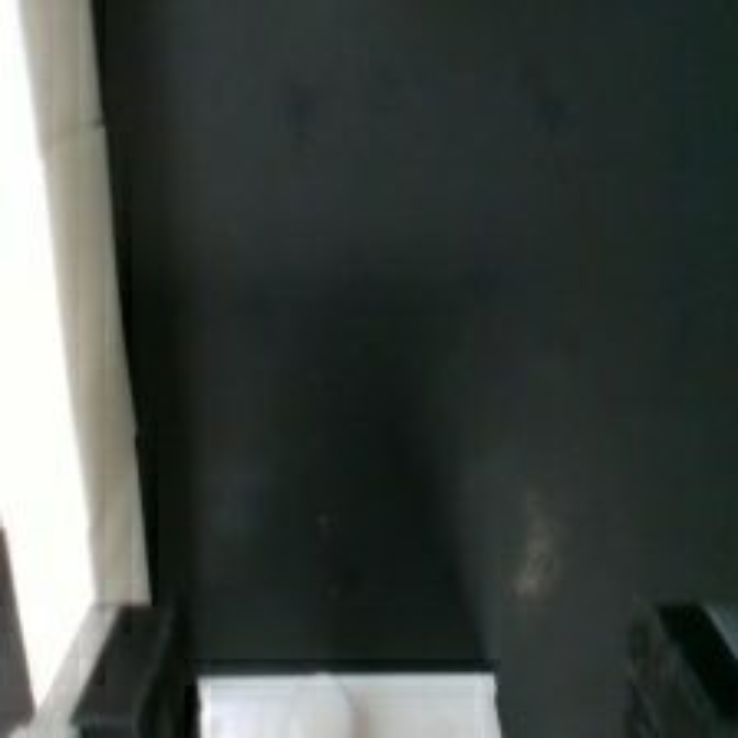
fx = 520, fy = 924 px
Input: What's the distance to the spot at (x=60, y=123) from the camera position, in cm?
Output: 11.9 cm
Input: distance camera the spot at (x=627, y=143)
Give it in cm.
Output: 14.3 cm
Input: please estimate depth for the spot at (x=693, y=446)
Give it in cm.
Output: 16.4 cm
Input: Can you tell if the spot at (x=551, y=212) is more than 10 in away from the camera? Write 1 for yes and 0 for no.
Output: 0
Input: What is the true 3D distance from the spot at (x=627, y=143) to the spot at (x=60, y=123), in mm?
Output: 143 mm
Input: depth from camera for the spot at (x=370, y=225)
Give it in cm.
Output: 14.5 cm
